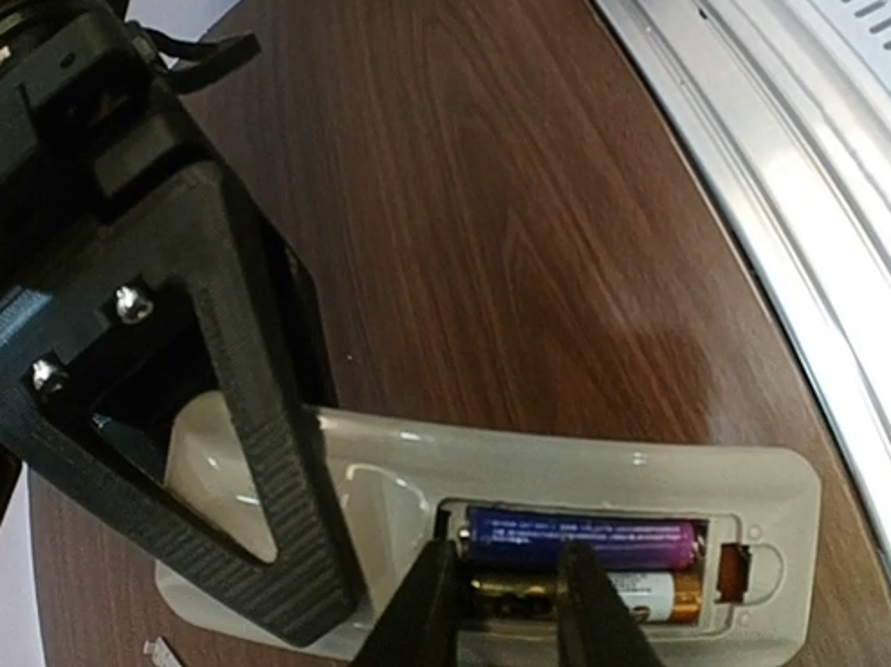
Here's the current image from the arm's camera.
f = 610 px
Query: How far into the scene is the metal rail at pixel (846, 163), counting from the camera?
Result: 0.22 m.
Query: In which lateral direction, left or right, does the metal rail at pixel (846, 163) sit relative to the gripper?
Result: Right.
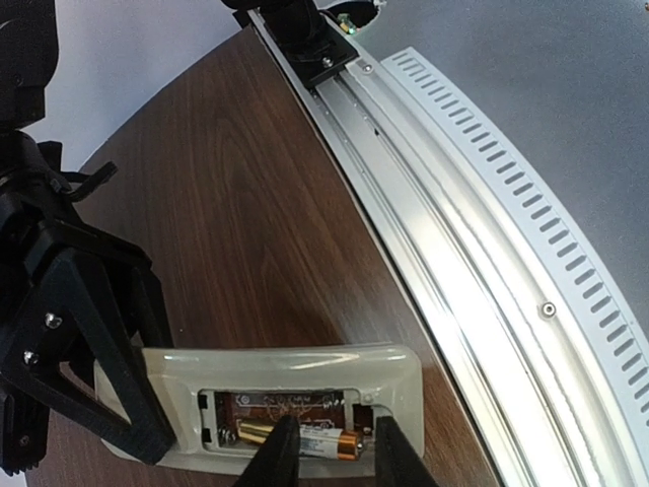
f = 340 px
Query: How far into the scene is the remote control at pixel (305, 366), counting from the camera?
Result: 0.11 m.
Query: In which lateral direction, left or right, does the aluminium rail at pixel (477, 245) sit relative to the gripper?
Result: Right.
